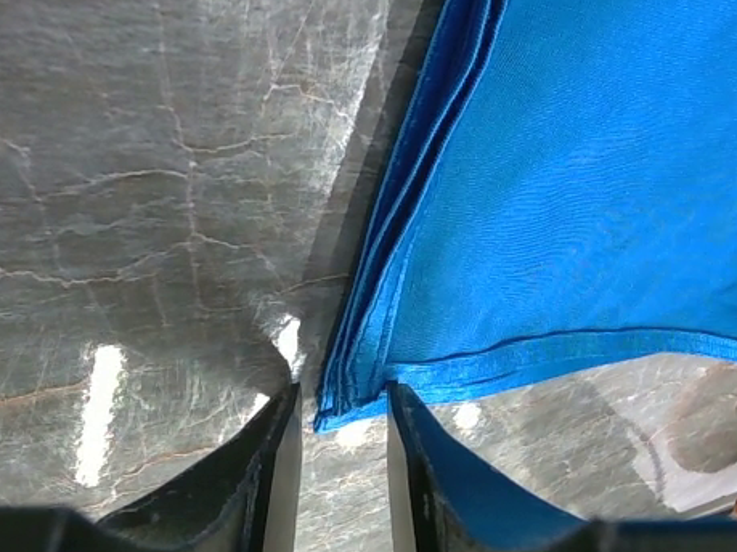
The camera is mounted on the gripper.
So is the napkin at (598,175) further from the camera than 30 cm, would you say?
nope
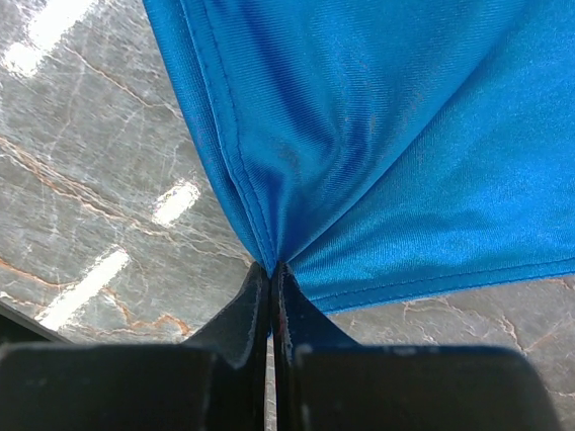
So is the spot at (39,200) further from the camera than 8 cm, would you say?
yep
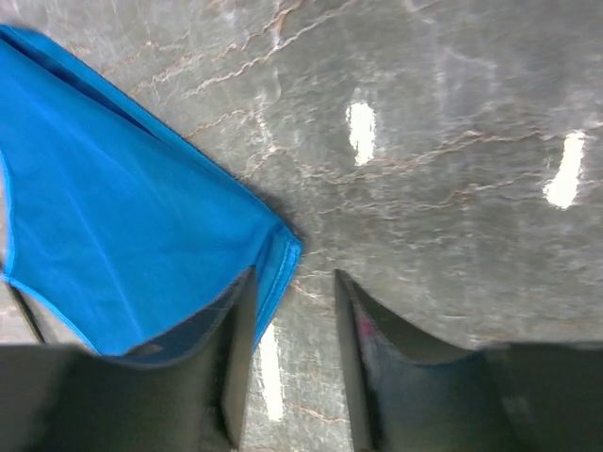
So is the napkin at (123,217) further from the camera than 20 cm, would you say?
yep
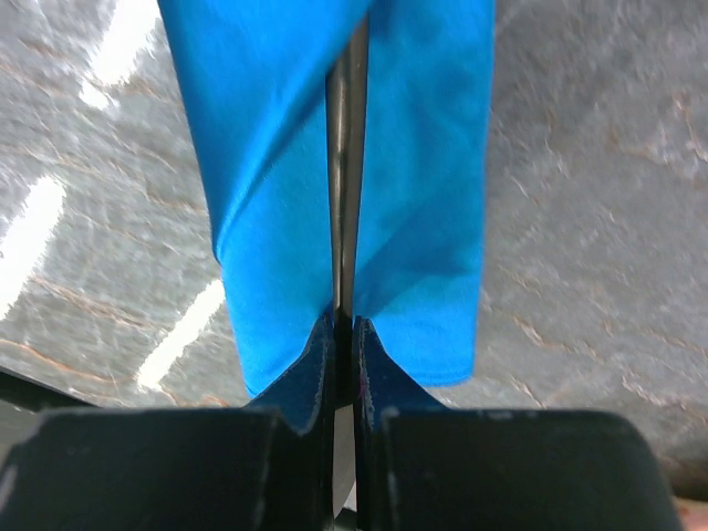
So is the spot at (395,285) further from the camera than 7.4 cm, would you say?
yep
